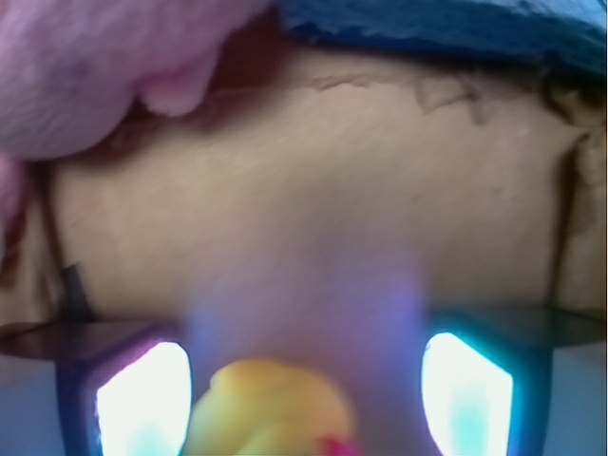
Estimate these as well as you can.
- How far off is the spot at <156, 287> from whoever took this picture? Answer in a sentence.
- The camera is 6.1 centimeters from the spot at <156, 287>.
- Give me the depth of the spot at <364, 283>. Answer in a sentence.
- I'd say 6.0 centimeters.
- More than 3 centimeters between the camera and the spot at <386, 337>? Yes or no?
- Yes.
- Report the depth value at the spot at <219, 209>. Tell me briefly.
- Close to 5.9 centimeters.
